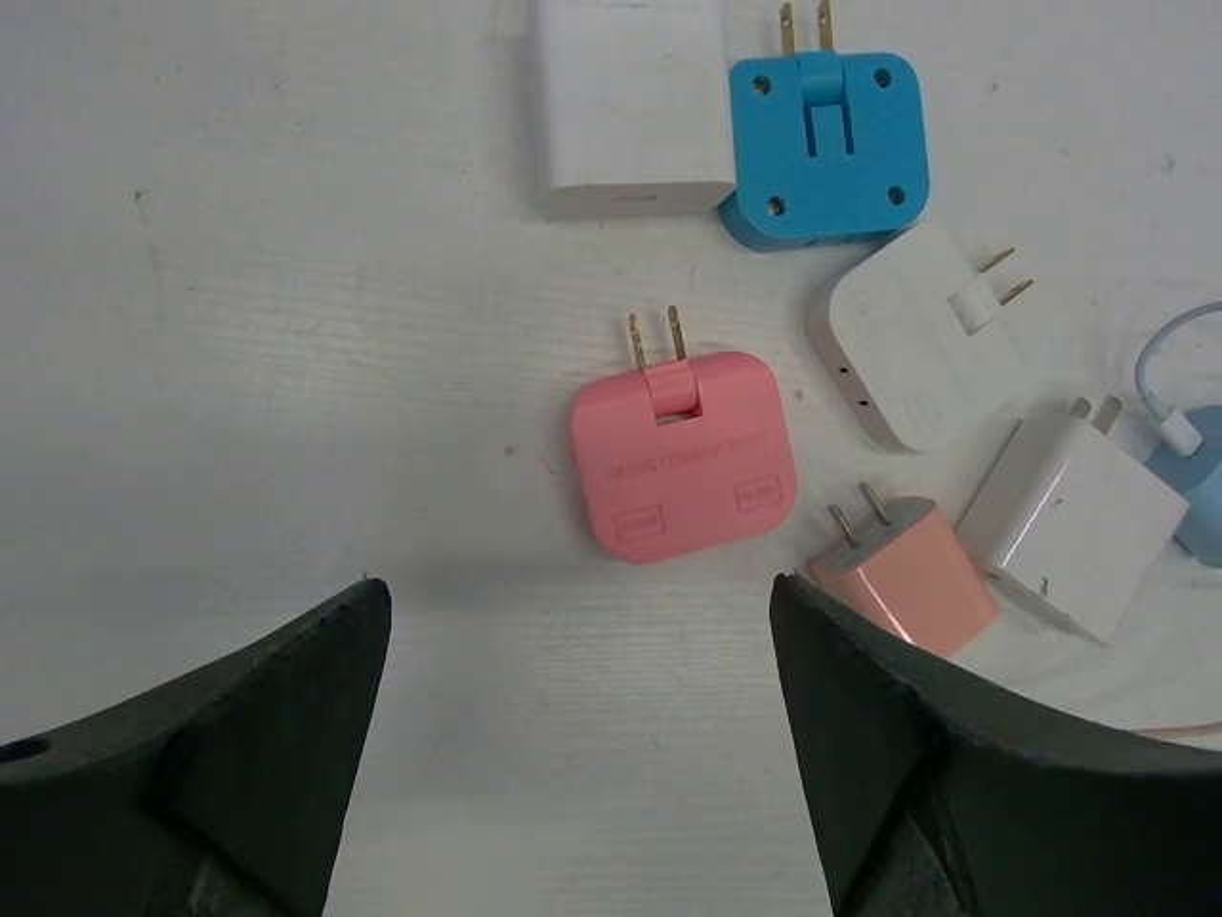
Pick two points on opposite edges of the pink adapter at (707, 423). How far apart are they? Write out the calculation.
Actual size ≈ 6.4 cm
Edge pixels: (574, 456), (782, 406)
Size in the image = √((782 − 574)² + (456 − 406)²) = 214 px
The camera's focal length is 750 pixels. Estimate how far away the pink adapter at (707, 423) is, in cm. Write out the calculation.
Depth = focal length × actual size ÷ size in the image = 750 × 6.4 ÷ 214 = 22.4 cm
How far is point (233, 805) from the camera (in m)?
0.086
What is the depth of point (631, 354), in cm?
23.1
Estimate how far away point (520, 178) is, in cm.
22.2
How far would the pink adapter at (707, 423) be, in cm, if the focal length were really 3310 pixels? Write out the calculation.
Depth = focal length × actual size ÷ size in the image = 3310 × 6.4 ÷ 214 = 99.0 cm
